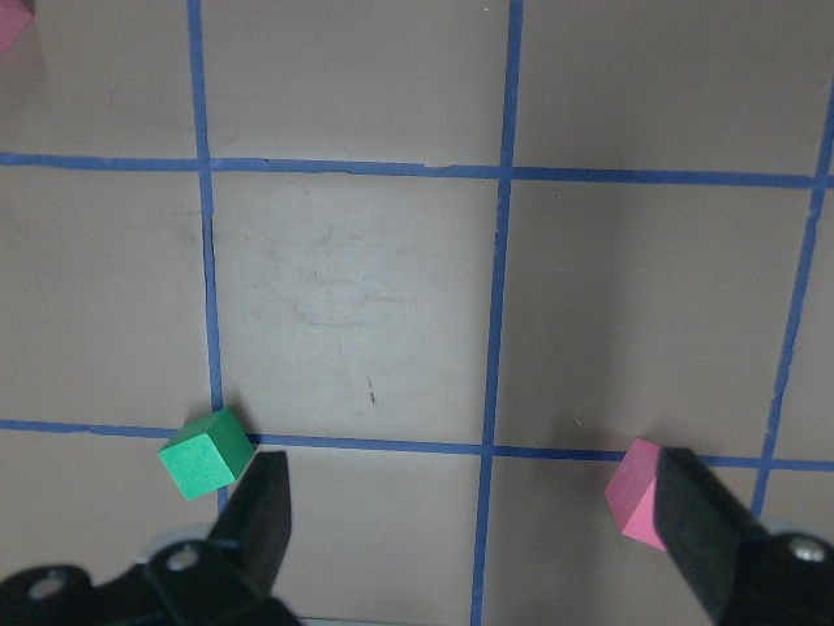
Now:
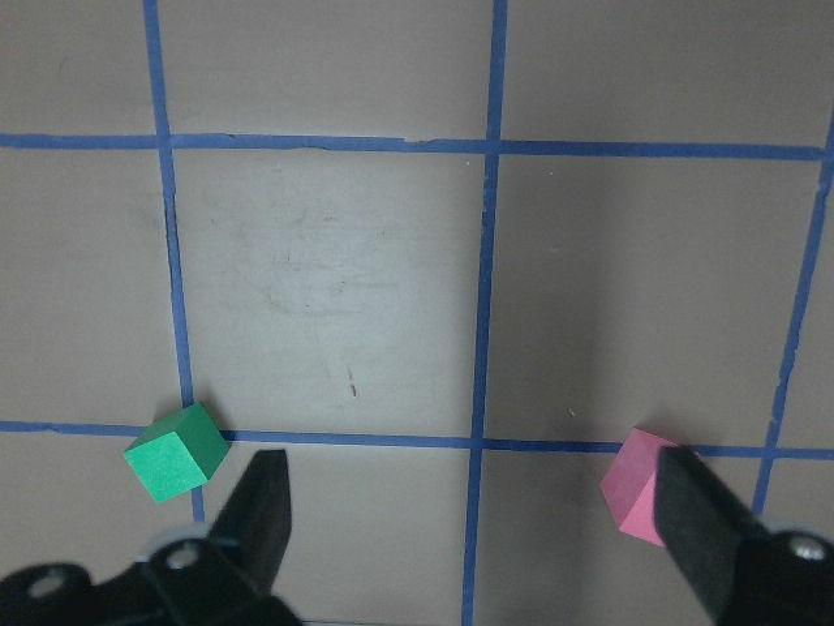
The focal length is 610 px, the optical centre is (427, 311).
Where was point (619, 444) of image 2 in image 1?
[622, 453]
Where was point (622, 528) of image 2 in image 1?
[624, 532]
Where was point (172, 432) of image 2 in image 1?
[203, 433]
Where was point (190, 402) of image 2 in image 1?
[220, 406]
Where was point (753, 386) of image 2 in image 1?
[750, 399]
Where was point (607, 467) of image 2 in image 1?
[611, 475]
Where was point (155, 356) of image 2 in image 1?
[188, 363]
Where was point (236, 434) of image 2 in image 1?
[261, 438]
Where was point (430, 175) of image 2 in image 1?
[448, 198]
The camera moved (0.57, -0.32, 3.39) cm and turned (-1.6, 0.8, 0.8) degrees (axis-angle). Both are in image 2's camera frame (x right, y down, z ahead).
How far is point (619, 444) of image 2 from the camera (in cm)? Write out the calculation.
In image 1: (622, 453)
Lens distortion: small
Without the rotation = (622, 453) rotated by (1.6, -0.8, -0.8) degrees = (613, 432)
Shift in y = 432 - 444 = -12 px
Pixels from centre = 432 - 311 = 121 px
Depth = (focal length × move down - pixels from centre × move ahead) / shift = (610 × (-0.32) - 121 × 3.39) / (-12) = (-195.2 - 410.19) / (-12) = -605.39 / (-12) = 50.4 cm
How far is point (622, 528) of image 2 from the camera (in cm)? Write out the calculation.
In image 1: (624, 532)
Lens distortion: small
Without the rotation = (624, 532) rotated by (1.6, -0.8, -0.8) degrees = (616, 509)
Shift in y = 509 - 528 = -19 px
Pixels from centre = 509 - 311 = 198 px
Depth = (focal length × move down - pixels from centre × move ahead) / shift = (610 × (-0.32) - 198 × 3.39) / (-19) = (-195.2 - 671.22) / (-19) = -866.42 / (-19) = 45.6 cm
